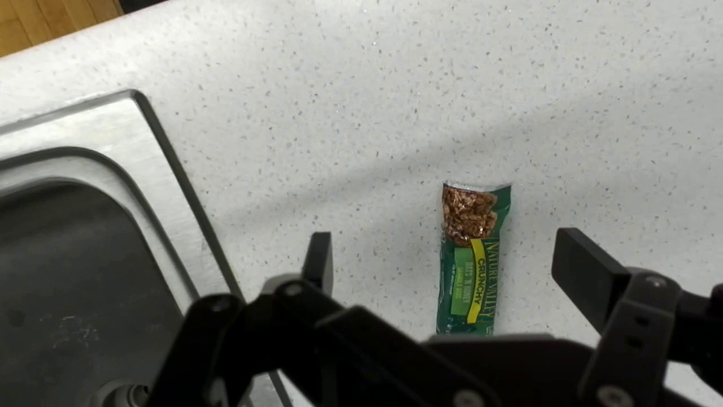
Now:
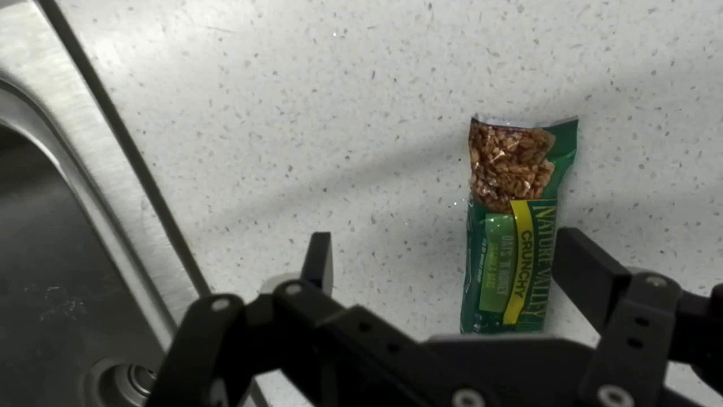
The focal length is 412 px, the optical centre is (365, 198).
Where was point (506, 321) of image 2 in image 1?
[469, 321]
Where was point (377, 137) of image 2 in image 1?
[379, 195]
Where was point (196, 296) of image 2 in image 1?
hidden
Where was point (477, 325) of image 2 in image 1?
[449, 325]
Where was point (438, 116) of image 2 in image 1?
[420, 181]
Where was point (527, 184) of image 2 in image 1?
[481, 228]
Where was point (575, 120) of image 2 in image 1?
[509, 185]
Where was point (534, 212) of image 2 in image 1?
[486, 246]
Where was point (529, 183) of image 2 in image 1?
[482, 227]
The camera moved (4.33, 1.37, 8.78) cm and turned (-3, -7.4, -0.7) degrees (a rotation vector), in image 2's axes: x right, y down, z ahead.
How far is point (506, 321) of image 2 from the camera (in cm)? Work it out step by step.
In image 1: (469, 321)
Lens distortion: small
Corrected for the turn = (469, 321) rotated by (3, 7.4, 0.7) degrees = (524, 304)
Shift in x = 524 − 506 = 18 px
Pixels from centre = 524 − 365 = 159 px
Depth = (focal length × move right − pixels from centre × move ahead) ÷ shift = (412 × 4.33 − 159 × 8.78) ÷ 18 = (1783.96 − 1396.02) ÷ 18 = 387.94 ÷ 18 = 21.6 cm
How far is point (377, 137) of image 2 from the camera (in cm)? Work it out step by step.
In image 1: (379, 195)
Lens distortion: small
Corrected for the turn = (379, 195) rotated by (3, 7.4, 0.7) degrees = (433, 174)
Shift in x = 433 − 377 = 56 px
Pixels from centre = 433 − 365 = 68 px
Depth = (focal length × move right − pixels from centre × move ahead) ÷ shift = (412 × 4.33 − 68 × 8.78) ÷ 56 = (1783.96 − 597.04) ÷ 56 = 1186.92 ÷ 56 = 21.2 cm
